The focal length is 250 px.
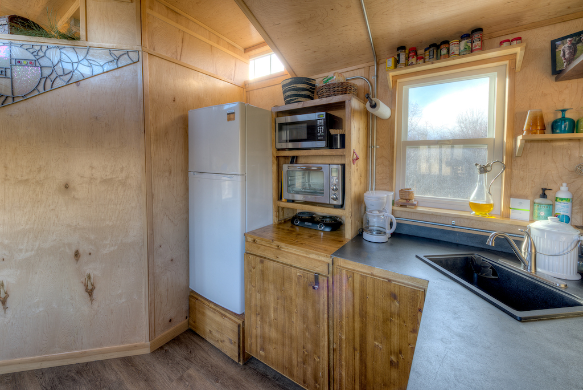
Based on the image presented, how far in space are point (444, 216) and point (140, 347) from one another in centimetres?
249

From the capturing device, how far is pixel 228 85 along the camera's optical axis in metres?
2.59

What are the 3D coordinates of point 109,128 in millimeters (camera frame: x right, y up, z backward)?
(-1373, 503, -1876)

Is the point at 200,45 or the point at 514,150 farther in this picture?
the point at 200,45

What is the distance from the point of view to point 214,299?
204 cm

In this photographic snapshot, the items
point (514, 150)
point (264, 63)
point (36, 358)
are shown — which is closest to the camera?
point (514, 150)

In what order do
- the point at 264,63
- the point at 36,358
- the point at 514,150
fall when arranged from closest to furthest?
the point at 514,150, the point at 36,358, the point at 264,63

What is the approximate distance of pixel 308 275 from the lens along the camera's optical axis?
60.2 inches

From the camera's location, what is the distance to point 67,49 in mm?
1776

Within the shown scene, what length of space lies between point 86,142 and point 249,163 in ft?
3.93

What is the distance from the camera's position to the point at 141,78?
1897mm

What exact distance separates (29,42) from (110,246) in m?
1.52

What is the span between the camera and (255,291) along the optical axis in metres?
1.78

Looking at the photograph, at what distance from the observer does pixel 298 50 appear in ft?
6.76

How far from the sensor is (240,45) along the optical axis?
2.67 metres

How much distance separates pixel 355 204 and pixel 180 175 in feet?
4.95

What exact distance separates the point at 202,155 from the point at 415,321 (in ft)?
5.97

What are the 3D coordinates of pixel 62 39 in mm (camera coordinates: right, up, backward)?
(-1630, 1111, -1778)

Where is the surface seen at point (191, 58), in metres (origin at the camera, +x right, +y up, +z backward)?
(-0.89, 1.22, -2.23)

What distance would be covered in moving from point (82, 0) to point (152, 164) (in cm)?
123

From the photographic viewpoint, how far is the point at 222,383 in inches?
67.0

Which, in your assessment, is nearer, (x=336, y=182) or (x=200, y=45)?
(x=336, y=182)

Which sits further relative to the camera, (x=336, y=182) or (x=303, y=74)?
(x=303, y=74)
